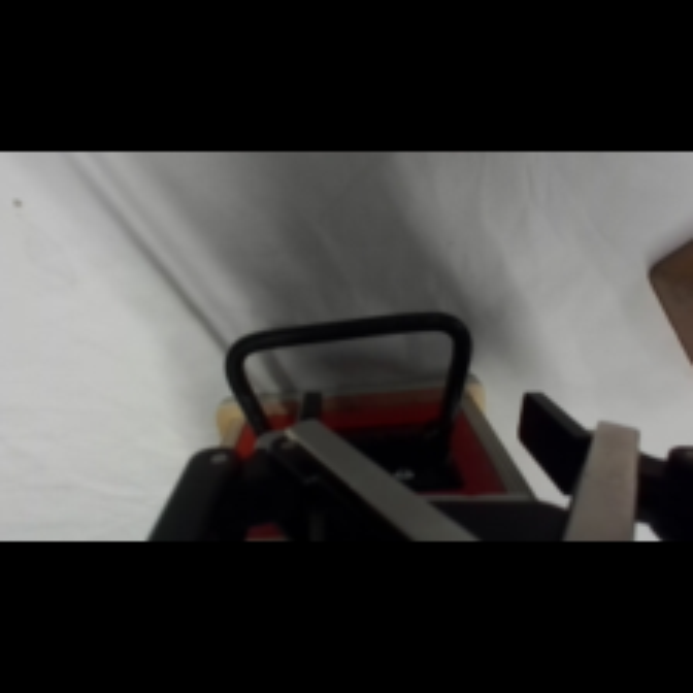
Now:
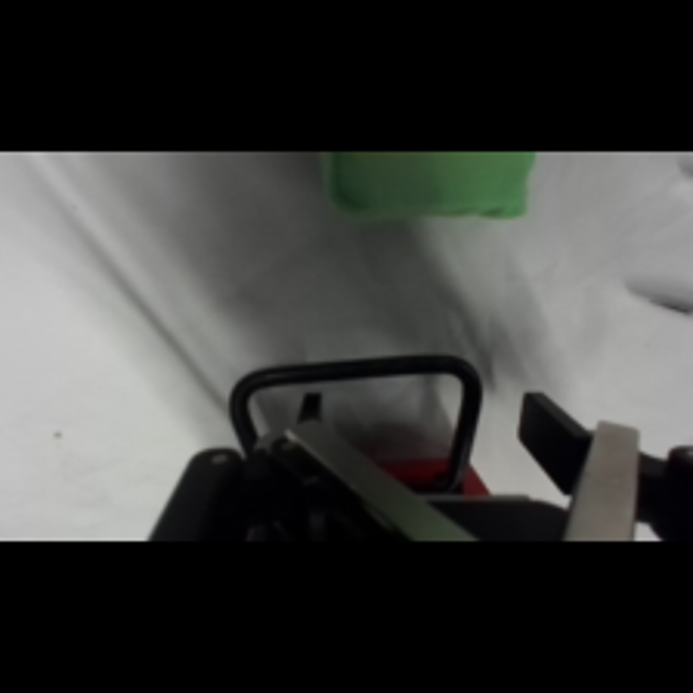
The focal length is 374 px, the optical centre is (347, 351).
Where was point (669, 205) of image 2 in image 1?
out of view
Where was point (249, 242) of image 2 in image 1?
out of view
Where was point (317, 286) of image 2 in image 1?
out of view
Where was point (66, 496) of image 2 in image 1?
[33, 280]
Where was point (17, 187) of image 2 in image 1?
out of view
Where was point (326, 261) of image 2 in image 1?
out of view
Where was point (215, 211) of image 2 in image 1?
out of view
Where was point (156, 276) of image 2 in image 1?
out of view
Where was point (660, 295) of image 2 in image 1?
out of view
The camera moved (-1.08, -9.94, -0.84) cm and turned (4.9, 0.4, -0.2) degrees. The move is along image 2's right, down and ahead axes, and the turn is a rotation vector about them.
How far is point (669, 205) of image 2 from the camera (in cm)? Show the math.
In image 1: out of view, so can't triangulate
Depth ≈ 16.2 cm
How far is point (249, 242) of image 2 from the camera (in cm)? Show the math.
In image 1: out of view, so can't triangulate
Depth ≈ 16.4 cm
